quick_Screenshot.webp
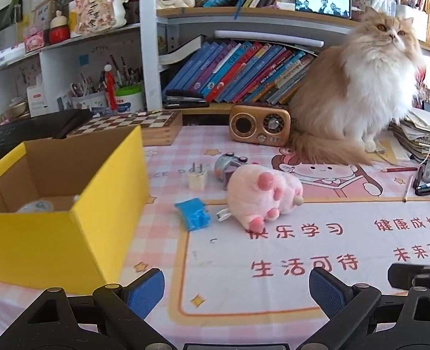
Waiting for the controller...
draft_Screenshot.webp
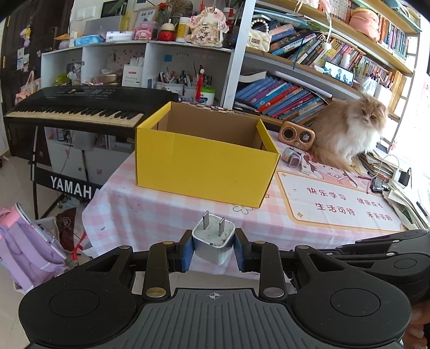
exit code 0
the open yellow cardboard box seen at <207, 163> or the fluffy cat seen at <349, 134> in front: the open yellow cardboard box
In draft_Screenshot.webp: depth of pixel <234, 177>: 0.34 m
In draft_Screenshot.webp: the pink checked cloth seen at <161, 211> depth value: 0.36 m
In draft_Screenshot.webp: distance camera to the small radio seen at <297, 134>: 0.71 m
